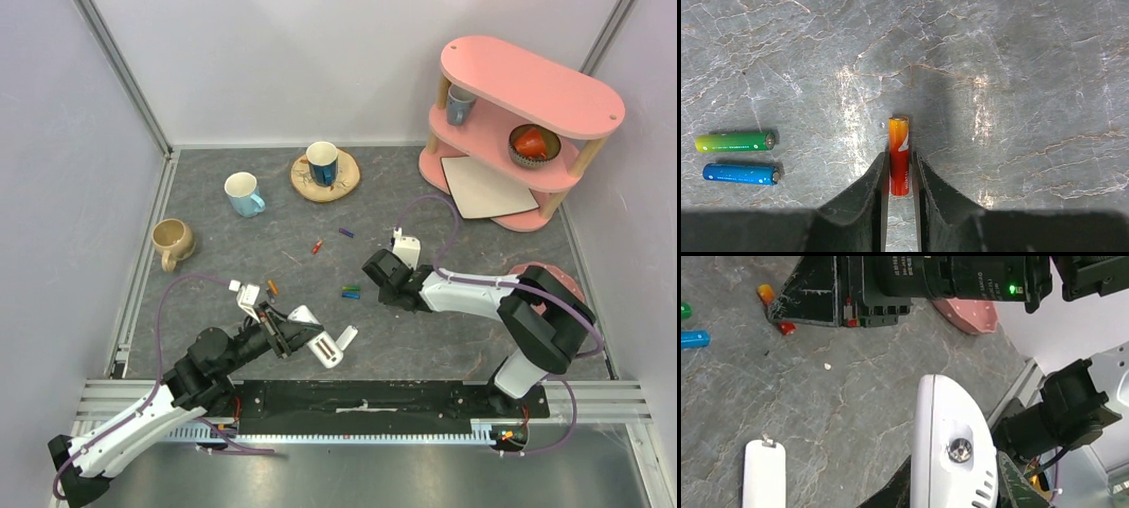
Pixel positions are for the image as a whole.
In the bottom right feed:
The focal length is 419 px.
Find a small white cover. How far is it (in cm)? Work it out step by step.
Location: (765, 485)
Edge pixels: (742, 485), (785, 485)
Span in pixels = 785 - 742 = 43 px
Physical span: about 2.6 cm
Distance from the camera = focal length * physical span / span in pixels = 419 * 2.6 / 43 = 25.3 cm
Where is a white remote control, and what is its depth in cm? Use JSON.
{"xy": [951, 473], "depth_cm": 8.6}
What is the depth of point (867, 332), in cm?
43.0
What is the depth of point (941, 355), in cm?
53.4
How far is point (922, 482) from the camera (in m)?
0.085
